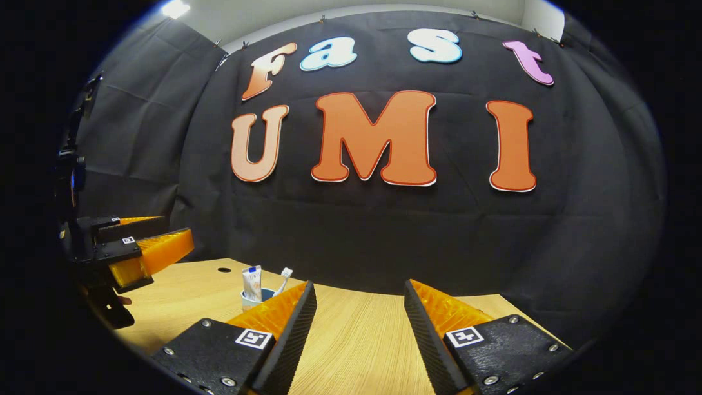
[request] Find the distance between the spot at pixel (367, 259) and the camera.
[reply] 589 millimeters
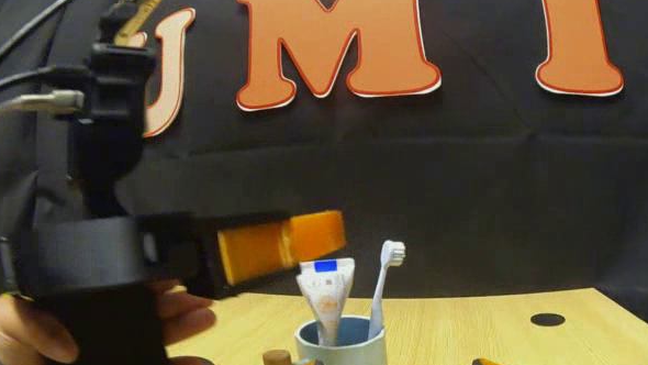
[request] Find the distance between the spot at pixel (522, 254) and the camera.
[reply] 506 millimeters
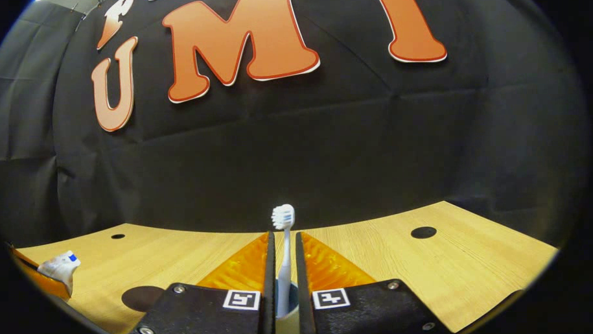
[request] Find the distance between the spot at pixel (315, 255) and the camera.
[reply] 109 millimeters
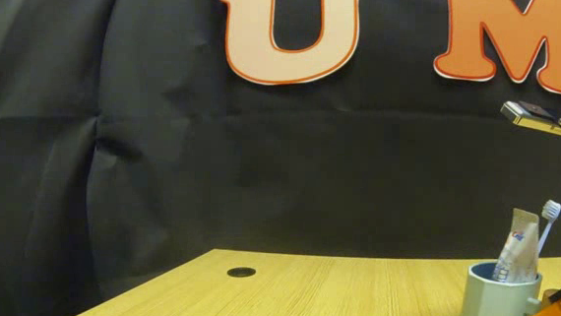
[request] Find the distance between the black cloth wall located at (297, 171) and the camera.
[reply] 601 millimeters
